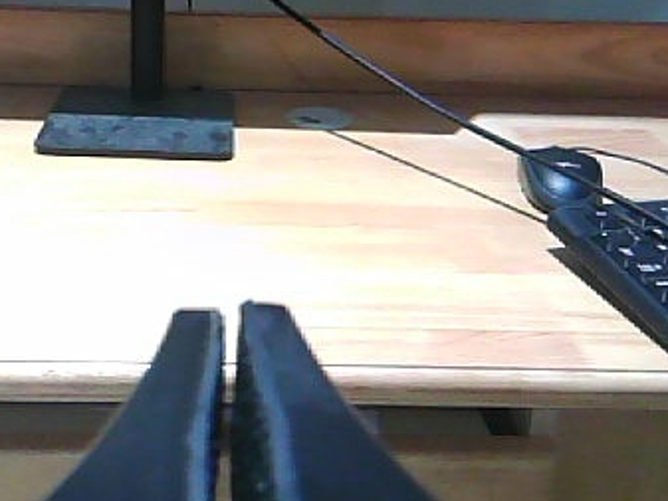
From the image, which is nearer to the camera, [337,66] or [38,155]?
[38,155]

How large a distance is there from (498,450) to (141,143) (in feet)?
1.309

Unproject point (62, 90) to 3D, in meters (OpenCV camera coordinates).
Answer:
(-0.274, -0.161, 0.966)

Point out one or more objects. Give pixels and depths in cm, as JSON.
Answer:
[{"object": "mouse", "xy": [563, 173], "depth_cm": 80.8}]

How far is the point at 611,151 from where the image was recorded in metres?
0.963

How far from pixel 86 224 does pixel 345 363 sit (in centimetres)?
23.9

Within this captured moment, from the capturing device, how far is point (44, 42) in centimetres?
97.7

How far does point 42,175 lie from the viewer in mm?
783

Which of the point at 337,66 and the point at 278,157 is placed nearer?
the point at 278,157

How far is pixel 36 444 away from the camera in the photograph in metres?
0.592

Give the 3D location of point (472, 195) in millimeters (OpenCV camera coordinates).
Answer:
(115, -47, 834)

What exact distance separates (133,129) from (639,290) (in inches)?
17.71

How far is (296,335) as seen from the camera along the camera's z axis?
10.8cm

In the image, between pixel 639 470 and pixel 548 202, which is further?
pixel 548 202

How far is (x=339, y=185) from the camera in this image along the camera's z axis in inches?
32.35

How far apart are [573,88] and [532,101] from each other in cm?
5.7

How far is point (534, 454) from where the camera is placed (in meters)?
0.647

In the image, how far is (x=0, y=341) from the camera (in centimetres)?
56.4
